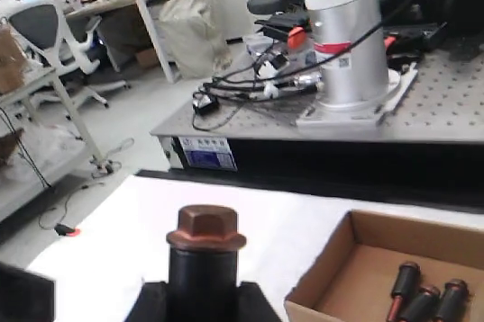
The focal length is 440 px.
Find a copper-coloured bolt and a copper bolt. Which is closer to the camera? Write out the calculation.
Copper-coloured bolt: at (451, 308), depth ≈ 39.4 cm
Copper bolt: at (206, 227), depth ≈ 10.6 cm
Depths: 10.6 < 39.4
Closer to the camera: copper bolt
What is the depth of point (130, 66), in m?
4.690
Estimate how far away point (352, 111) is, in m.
0.650
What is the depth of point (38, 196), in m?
2.910
